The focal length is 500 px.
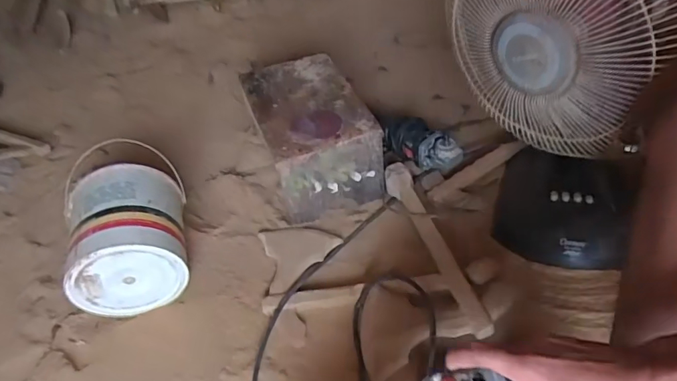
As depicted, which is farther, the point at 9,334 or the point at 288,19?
the point at 288,19

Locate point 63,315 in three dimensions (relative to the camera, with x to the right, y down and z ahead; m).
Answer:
(-0.447, 0.204, 0.811)

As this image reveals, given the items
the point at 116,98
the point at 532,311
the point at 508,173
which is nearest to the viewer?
the point at 532,311

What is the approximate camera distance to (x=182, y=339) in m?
0.782

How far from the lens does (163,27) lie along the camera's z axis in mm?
1416

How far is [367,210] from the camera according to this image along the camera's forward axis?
95.3 cm

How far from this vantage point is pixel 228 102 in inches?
49.09

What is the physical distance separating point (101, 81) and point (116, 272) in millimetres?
714

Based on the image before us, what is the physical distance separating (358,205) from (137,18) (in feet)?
2.975

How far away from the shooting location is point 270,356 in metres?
0.744

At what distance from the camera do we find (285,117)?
0.899 metres

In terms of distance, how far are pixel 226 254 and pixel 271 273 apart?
0.099 meters

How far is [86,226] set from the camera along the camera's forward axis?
737 mm

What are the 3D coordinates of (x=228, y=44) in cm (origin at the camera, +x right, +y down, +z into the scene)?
(-32.4, -43.1, 146.6)

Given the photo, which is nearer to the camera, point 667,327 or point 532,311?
point 667,327

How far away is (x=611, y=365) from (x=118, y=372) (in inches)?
26.25

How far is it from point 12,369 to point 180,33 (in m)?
0.989

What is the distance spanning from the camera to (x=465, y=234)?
865 millimetres

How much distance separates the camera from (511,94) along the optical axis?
2.164 ft

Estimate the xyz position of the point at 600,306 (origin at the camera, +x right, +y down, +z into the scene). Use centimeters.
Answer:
(39.1, 17.3, 74.3)

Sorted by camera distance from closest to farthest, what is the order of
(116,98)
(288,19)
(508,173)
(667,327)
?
(667,327), (508,173), (116,98), (288,19)

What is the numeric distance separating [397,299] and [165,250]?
1.165ft

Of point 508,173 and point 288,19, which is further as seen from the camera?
point 288,19
